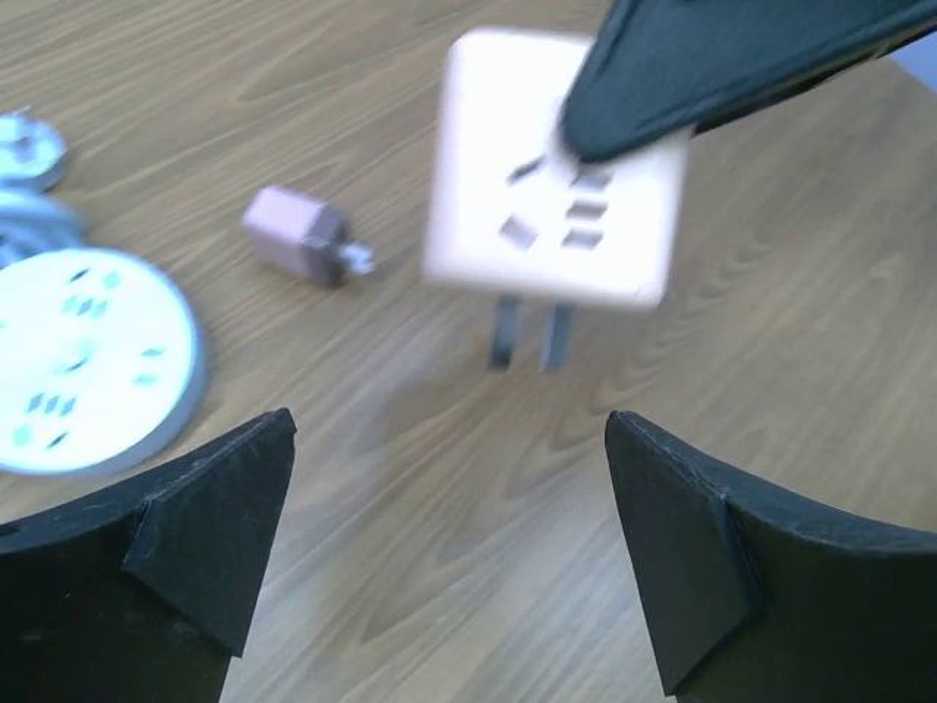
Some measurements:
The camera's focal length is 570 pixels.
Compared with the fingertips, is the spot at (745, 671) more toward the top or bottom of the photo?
bottom

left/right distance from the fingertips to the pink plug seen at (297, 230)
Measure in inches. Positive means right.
-3.0

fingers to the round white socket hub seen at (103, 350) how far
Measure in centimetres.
18.5

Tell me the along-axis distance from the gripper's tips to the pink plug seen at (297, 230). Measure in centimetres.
13.9

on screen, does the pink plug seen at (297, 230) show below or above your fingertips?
above

